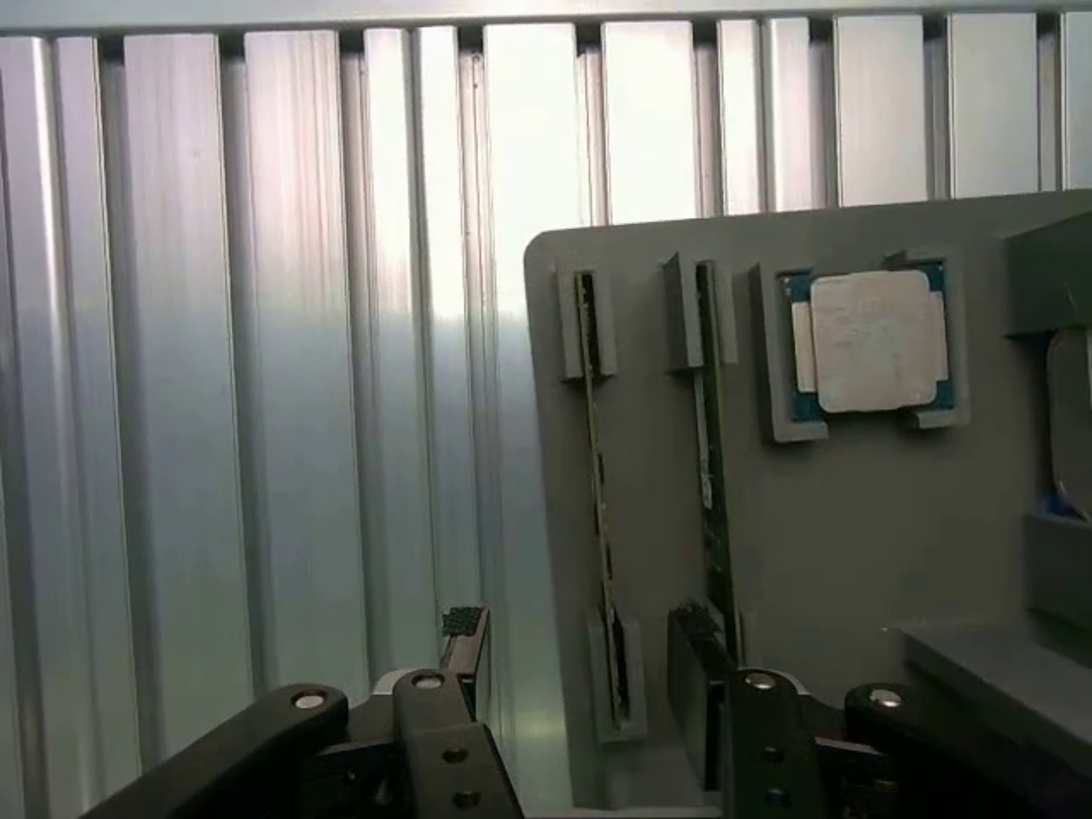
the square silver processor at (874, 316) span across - 4 centimeters
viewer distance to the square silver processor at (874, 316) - 21 centimeters
